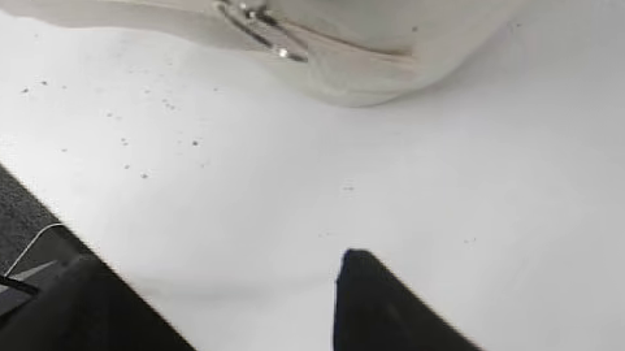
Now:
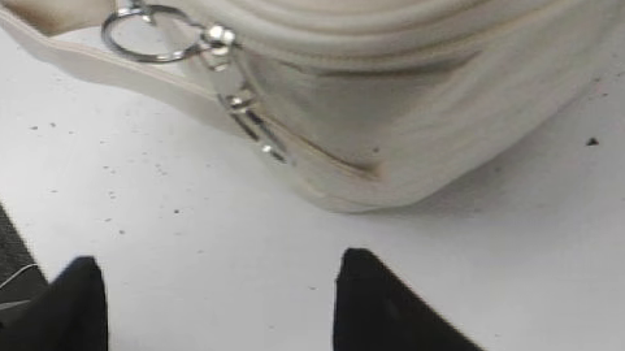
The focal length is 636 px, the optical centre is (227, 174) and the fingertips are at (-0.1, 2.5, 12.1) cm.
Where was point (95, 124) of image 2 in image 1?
[88, 72]
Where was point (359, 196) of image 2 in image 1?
[388, 87]
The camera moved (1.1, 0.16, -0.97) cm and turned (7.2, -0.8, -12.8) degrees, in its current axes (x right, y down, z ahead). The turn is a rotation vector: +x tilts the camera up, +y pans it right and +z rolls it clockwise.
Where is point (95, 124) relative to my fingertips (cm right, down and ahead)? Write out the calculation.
Same point in image 1: (88, 72)
Lens distortion: small
With the camera's turn undone = (88, 72) rotated by (-7.2, 0.8, 12.8) degrees = (116, 126)
Disparity in x = 116 - 95 = 21 px
Pixels from centre = 116 - 227 = -111 px
Depth = (focal length × move right - pixels from centre × move ahead) / disparity = (636 × 1.1 - (-111) × (-0.97)) / 21 = (699.6 - 107.67) / 21 = 591.93 / 21 = 28.2 cm
Right of the camera = (x - centre x) × depth / focal length = (95 - 227) × 28.2 / 636 = -5.9 cm
Down from the camera = (y - centre y) × depth / focal length = (124 - 174) × 28.2 / 636 = -2.2 cm
Offset = (right, down, depth) - fingertips = (-5.9, -2.2, 28.2) - (-0.1, 2.5, 12.1) = (-5.8, -4.7, 16.1) cm
Would the fingertips close on that exact spot? no
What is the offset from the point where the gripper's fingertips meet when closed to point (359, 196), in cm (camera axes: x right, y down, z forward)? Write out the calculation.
Same point in image 1: (388, 87)
Lens distortion: small
With the camera's turn undone = (388, 87) rotated by (-7.2, 0.8, 12.8) degrees = (403, 205)
Disparity in x = 403 - 359 = 44 px
Pixels from centre = 403 - 227 = 176 px
Depth = (focal length × move right - pixels from centre × move ahead) / disparity = (636 × 1.1 - 176 × (-0.97)) / 44 = (699.6 - (-170.72)) / 44 = 870.32 / 44 = 19.8 cm
Right of the camera = (x - centre x) × depth / focal length = (359 - 227) × 19.8 / 636 = 4.1 cm
Down from the camera = (y - centre y) × depth / focal length = (196 - 174) × 19.8 / 636 = 0.7 cm
Offset = (right, down, depth) - fingertips = (4.1, 0.7, 19.8) - (-0.1, 2.5, 12.1) = (4.2, -1.8, 7.7) cm
Would the fingertips close on that exact spot? no
